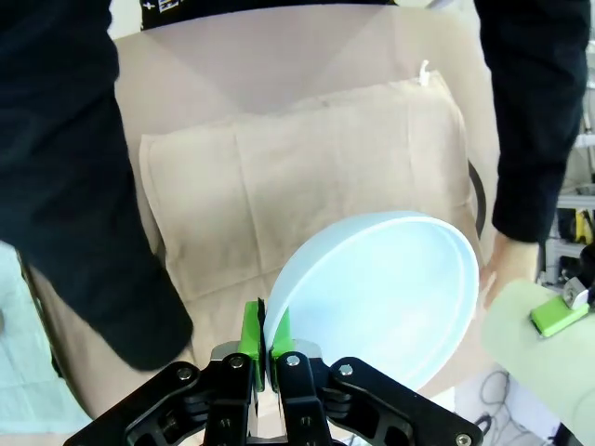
Need to know if the tan mat at (308, 177) is further from the camera than the surface at (538, 381). (yes/no) Yes
What is the distance between the camera and the surface at (400, 395)? Measure in cm. The surface at (400, 395) sits about 9.3 cm away.
What is the depth value of the surface at (226, 295)? Measure in cm. Looks like 36.6 cm.
Checking: how far is the surface at (173, 244) from my camera right now? Measure in cm. It's about 34.3 cm away.
what is distance of the surface at (193, 226) to the camera
Measure in cm. Approximately 35.5 cm.
Q: distance between the surface at (193, 226) and the tan mat at (308, 177)? Measure in cm. I'd say 13.9 cm.
